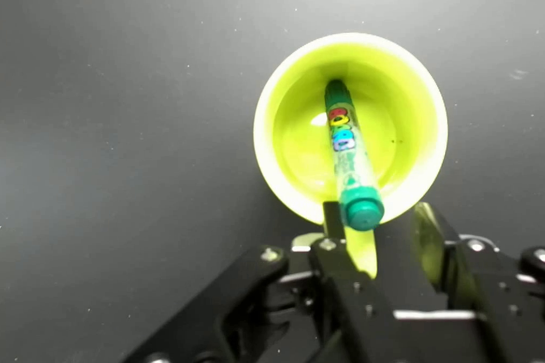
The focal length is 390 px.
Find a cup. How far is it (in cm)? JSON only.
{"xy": [356, 57], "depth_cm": 18.6}
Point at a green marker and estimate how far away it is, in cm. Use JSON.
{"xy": [356, 178], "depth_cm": 17.5}
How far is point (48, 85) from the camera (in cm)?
27.2
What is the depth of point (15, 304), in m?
0.28
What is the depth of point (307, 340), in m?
0.28
